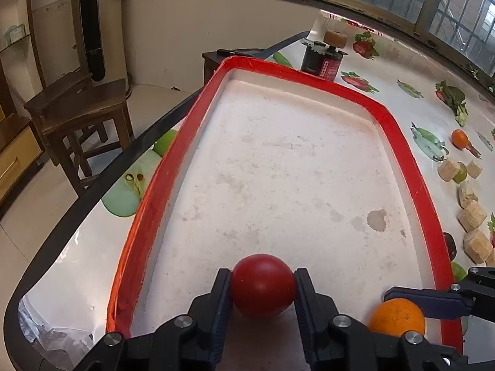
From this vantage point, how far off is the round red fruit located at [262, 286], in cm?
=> Around 10.4 centimeters.
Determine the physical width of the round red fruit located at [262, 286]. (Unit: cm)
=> Around 3.1 centimeters.
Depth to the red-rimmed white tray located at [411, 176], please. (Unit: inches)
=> Around 7.9 inches.
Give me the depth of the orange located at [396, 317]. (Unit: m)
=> Around 0.109 meters.
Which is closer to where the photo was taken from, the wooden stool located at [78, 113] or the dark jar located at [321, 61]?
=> The dark jar.
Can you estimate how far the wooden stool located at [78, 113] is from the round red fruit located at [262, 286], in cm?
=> Around 98.3 centimeters.
